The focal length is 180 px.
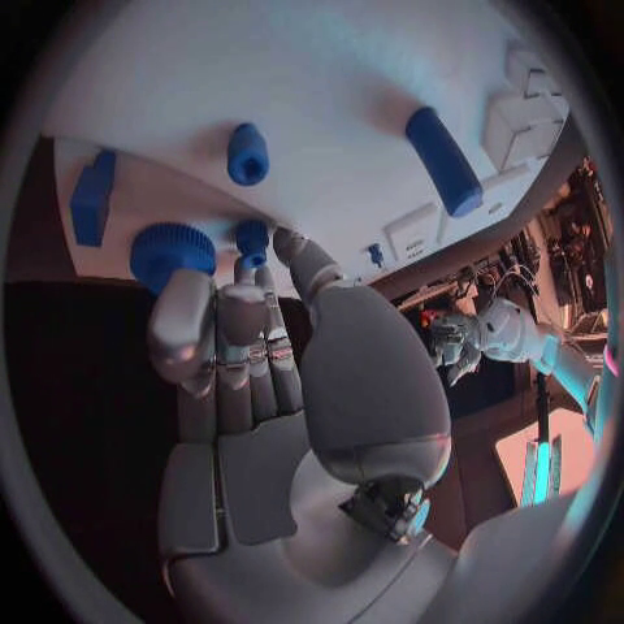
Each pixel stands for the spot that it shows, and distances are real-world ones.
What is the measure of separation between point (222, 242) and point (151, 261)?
0.05 metres

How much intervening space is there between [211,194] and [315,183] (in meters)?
0.05

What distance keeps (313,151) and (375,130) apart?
2.7 centimetres

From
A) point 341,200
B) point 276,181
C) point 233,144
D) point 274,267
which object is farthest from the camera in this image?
point 274,267

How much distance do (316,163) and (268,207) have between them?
0.03 meters

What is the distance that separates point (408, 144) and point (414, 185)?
0.04m

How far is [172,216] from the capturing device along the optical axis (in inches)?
2.89

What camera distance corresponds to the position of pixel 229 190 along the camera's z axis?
0.06 metres

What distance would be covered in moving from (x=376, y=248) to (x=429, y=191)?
78mm

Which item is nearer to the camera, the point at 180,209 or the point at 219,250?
the point at 180,209

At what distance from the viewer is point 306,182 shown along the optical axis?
76 millimetres

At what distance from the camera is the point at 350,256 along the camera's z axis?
192 millimetres

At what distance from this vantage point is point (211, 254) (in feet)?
0.35

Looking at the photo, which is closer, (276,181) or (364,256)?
(276,181)

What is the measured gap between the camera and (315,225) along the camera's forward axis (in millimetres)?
117

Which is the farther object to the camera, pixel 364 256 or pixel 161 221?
pixel 364 256

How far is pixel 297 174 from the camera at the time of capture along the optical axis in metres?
0.07

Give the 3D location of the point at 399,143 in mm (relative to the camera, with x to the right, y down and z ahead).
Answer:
(43, -62, 60)

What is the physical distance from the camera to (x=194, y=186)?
0.07 m

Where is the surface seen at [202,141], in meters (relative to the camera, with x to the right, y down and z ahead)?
(-0.035, -0.045, 0.041)

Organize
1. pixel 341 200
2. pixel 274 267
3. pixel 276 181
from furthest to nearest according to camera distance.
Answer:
pixel 274 267, pixel 341 200, pixel 276 181

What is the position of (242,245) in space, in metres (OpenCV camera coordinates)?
(-0.041, -0.034, 0.104)

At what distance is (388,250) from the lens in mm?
200
